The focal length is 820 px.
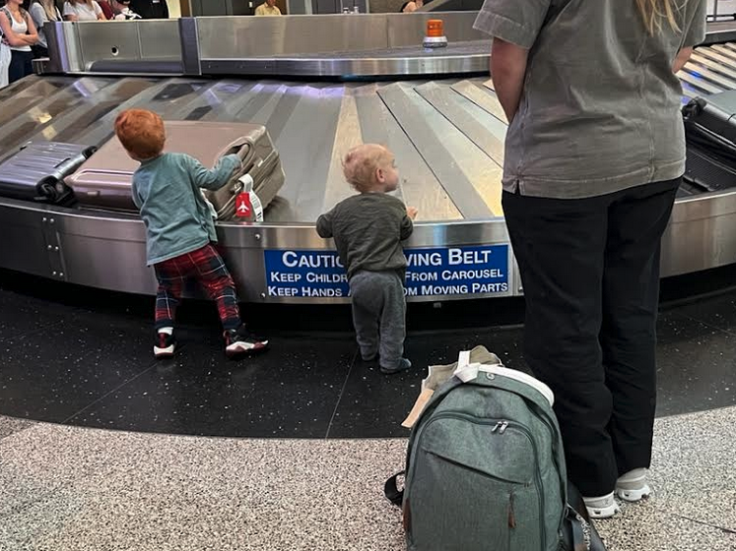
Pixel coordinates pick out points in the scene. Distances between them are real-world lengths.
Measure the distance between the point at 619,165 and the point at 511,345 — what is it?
5.44ft

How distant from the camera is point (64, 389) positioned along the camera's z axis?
125 inches

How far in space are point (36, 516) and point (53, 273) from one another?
6.43 feet

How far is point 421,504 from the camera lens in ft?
6.09

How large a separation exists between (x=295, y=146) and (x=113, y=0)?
730cm

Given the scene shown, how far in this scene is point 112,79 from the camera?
5.79 meters

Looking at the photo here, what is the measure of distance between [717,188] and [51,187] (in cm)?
320

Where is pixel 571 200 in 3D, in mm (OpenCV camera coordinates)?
(444, -164, 1765)

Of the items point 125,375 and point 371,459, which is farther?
point 125,375

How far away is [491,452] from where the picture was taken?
69.9 inches

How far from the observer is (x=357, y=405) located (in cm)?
289

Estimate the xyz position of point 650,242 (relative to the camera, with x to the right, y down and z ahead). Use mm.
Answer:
(672, -79, 1916)

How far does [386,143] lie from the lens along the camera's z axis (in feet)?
13.2

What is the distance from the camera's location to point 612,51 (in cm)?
173

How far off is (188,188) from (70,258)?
90cm

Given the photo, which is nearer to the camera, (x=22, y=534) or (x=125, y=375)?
(x=22, y=534)

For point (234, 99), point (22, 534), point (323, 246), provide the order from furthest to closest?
point (234, 99)
point (323, 246)
point (22, 534)

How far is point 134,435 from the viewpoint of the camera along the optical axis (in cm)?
275

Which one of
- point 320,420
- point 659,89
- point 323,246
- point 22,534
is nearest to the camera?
point 659,89

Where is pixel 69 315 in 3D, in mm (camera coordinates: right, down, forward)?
(-1408, 190, 4004)

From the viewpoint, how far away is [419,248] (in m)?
3.30

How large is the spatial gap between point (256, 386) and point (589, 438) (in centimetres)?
150

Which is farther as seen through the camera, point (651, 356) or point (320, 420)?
point (320, 420)
